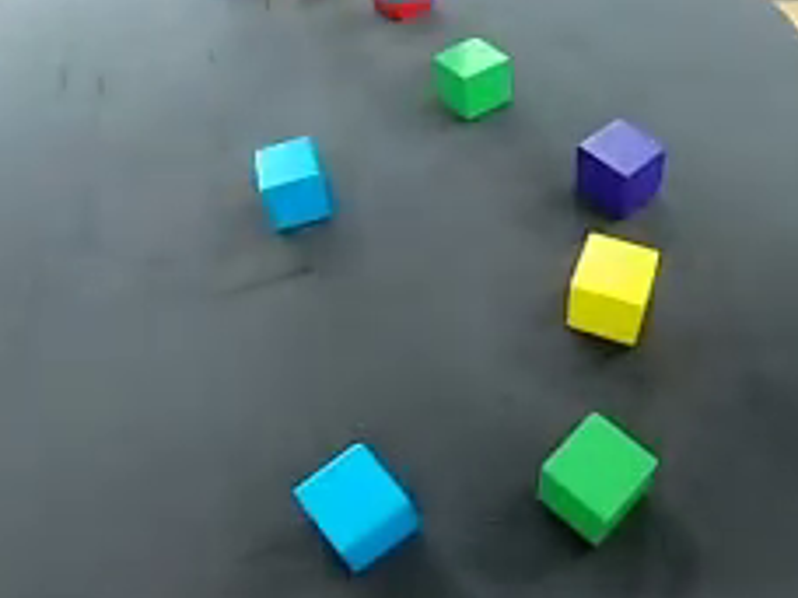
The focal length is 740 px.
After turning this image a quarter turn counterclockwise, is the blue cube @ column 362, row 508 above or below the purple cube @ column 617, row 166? below
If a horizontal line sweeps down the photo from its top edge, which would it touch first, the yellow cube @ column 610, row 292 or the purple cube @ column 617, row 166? the purple cube
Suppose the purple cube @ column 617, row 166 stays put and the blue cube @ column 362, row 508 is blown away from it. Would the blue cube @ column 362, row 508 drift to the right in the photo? no
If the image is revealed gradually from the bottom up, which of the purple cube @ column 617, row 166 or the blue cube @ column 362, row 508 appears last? the purple cube
